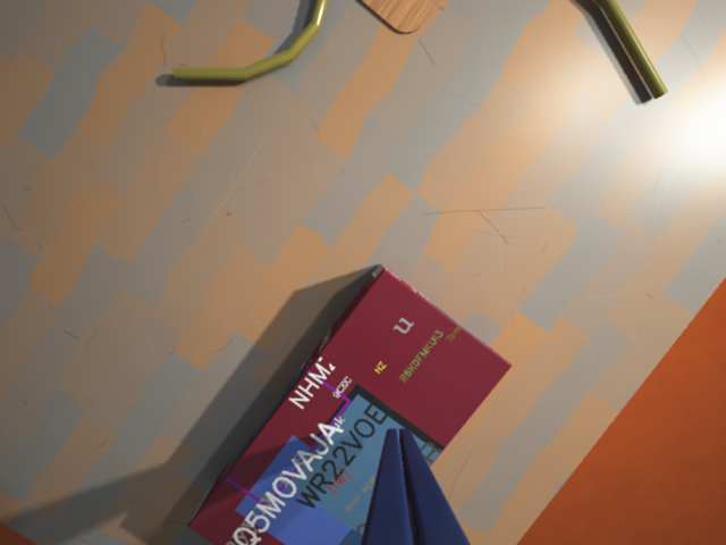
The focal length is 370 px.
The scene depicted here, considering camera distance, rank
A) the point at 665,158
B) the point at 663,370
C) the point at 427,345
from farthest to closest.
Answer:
the point at 663,370
the point at 665,158
the point at 427,345

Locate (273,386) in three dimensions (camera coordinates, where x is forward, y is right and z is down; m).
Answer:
(0.191, -0.046, 0.059)

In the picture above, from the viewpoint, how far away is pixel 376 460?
0.166 m

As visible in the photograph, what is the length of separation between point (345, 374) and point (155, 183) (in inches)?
5.10

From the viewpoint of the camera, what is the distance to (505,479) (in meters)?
0.198

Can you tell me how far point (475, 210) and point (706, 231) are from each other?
11.7 centimetres

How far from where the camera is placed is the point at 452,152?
7.12 inches

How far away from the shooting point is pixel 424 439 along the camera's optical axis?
16.5 centimetres

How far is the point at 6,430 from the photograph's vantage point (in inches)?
7.54

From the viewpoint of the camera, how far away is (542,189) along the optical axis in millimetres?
183

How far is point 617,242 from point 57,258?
0.918ft

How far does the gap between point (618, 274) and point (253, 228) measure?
0.608 ft

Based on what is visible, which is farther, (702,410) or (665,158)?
(702,410)

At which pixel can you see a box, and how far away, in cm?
(348, 420), 16.4 cm

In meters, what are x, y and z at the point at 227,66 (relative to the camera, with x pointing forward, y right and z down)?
(0.176, -0.064, -0.098)

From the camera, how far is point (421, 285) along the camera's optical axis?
7.36 inches

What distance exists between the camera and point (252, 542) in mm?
169

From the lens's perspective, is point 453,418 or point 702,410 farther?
point 702,410
